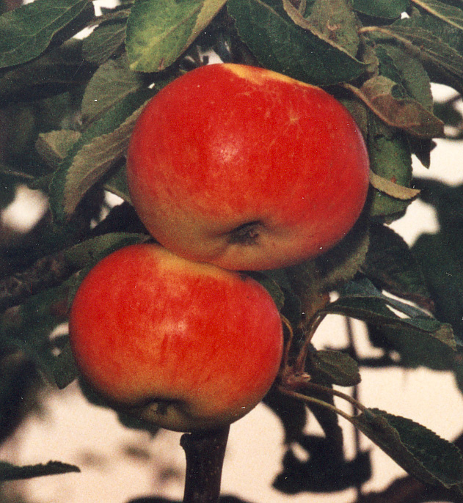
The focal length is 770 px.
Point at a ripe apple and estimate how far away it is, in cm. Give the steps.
Location: (246, 167)
Opposite edges: (129, 154), (367, 182)
Span in pixels = √((367 − 129)² + (182 − 154)²) = 240 px
Physical span ≈ 7.7 cm
Depth = focal length × physical span / span in pixels = 770 × 7.7 / 240 = 24.7 cm
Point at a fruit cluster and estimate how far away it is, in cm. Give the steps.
Location: (208, 231)
Opposite edges: (140, 416), (290, 78)
Span in pixels = √((290 − 140)² + (416 − 78)²) = 370 px
Physical span ≈ 12.3 cm
Depth = focal length × physical span / span in pixels = 770 × 12.3 / 370 = 25.6 cm
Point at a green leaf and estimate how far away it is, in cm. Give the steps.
Location: (95, 154)
Opposite edges: (53, 211), (144, 89)
Span in pixels = √((144 − 53)² + (211 − 89)²) = 152 px
Physical span ≈ 5.4 cm
Depth = focal length × physical span / span in pixels = 770 × 5.4 / 152 = 27.4 cm
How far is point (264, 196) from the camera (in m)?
0.245
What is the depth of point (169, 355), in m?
0.257
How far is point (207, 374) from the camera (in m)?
0.260
